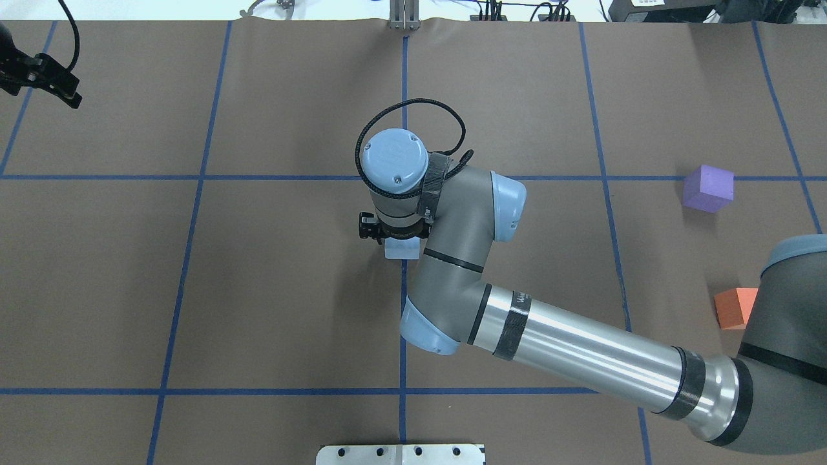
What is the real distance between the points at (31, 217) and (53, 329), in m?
0.230
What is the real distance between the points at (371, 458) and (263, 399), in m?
0.204
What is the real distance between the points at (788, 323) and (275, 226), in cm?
76.8
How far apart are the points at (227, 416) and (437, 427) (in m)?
0.342
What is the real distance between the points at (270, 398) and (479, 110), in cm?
68.9
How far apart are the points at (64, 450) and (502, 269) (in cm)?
77.7
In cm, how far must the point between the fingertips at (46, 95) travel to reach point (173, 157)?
25.3
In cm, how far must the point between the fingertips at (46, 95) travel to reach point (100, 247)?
28.9
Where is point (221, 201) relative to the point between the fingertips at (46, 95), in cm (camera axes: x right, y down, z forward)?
16.3, 14.1, 21.6
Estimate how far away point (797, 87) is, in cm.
98.7
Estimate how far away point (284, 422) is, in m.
0.737
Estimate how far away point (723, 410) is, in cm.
45.7
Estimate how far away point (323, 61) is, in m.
0.994
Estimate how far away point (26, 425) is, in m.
0.729
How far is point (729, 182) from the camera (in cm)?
83.5
